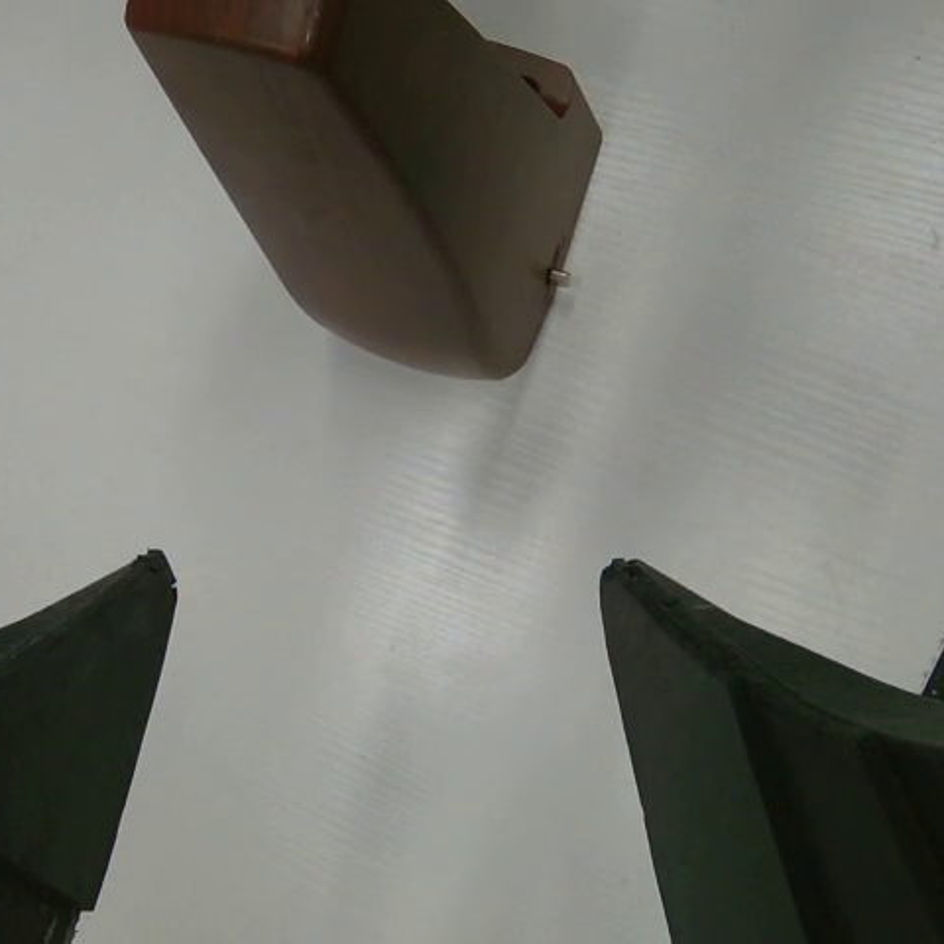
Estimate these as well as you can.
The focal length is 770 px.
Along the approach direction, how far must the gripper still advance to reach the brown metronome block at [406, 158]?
6.7 centimetres

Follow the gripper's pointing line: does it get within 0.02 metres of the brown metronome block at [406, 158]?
No

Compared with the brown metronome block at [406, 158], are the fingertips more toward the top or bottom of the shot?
Bottom

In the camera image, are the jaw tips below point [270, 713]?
No

